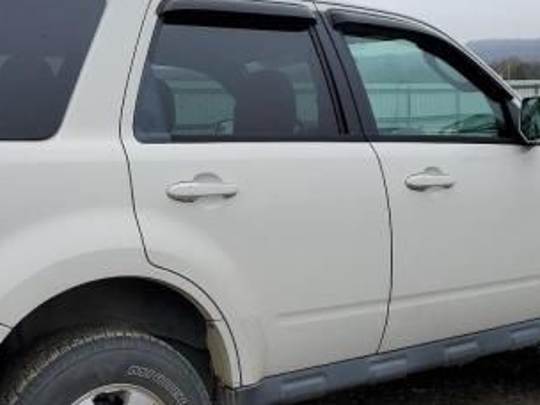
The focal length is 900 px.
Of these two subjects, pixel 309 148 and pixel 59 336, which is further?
pixel 309 148

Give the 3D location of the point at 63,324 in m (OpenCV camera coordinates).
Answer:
(-0.66, 0.39, 2.81)

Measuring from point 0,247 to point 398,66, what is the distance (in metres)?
2.08

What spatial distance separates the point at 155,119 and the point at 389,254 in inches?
43.9

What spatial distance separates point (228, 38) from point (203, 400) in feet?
4.28

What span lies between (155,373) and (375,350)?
111 centimetres

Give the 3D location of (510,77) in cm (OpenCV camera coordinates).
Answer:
(383, -199, 1528)

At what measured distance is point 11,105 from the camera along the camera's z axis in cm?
269

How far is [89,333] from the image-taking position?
2763 millimetres

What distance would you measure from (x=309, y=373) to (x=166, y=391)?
2.34 ft

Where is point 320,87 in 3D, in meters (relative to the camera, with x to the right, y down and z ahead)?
(0.19, -0.43, 3.54)

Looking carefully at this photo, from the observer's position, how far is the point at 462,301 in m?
3.89

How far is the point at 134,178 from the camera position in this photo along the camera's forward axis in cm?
284

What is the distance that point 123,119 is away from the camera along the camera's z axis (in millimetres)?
2896

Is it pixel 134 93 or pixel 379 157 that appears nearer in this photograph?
pixel 134 93

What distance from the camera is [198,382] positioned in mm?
2947

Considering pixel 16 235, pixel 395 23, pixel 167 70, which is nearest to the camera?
pixel 16 235

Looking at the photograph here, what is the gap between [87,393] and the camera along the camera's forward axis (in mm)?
2674

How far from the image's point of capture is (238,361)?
3100 mm

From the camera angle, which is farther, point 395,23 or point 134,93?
point 395,23

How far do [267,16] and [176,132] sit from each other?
0.67 m

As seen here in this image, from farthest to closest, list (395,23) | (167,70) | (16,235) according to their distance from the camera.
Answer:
(395,23) > (167,70) > (16,235)

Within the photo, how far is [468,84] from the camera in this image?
424 centimetres
